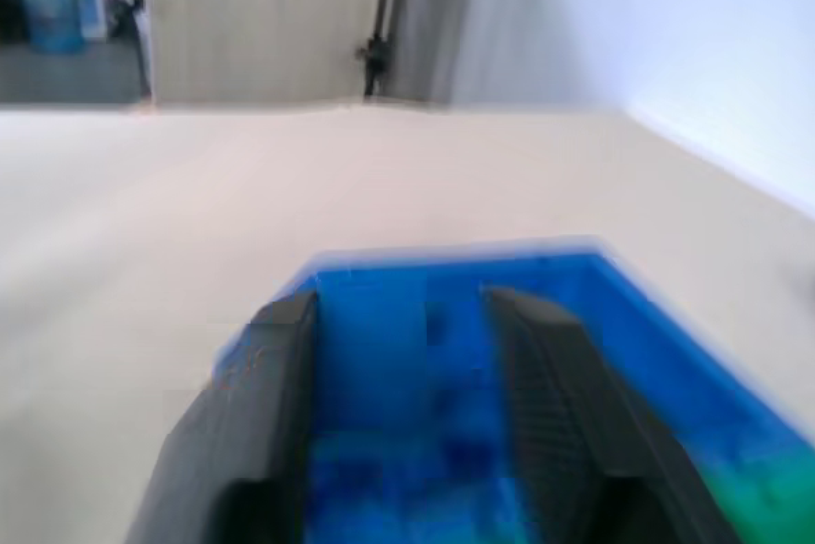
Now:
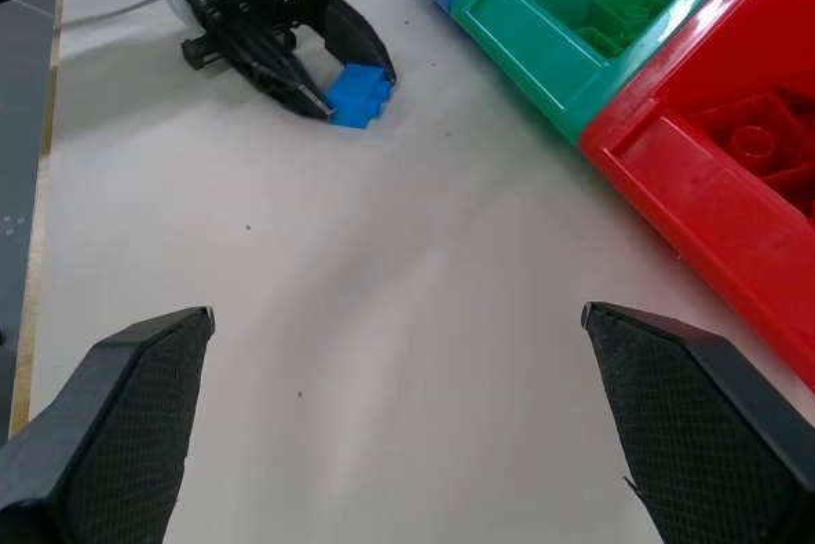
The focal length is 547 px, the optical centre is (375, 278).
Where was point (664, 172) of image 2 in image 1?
out of view
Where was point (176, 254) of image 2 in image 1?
out of view
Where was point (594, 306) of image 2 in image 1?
on the gripper
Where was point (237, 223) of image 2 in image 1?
out of view
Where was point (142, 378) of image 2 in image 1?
on the gripper
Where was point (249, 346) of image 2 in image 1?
out of view
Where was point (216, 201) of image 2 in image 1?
out of view
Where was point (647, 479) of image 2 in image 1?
on the gripper
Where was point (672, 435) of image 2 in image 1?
on the gripper
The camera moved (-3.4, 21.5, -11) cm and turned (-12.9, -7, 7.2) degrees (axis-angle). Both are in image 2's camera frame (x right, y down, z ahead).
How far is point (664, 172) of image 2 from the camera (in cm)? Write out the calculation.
Match in image 1: out of view, so can't triangulate
Estimated depth ≈ 17.6 cm
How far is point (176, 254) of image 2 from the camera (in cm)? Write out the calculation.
Match in image 1: out of view, so can't triangulate
Estimated depth ≈ 21.3 cm
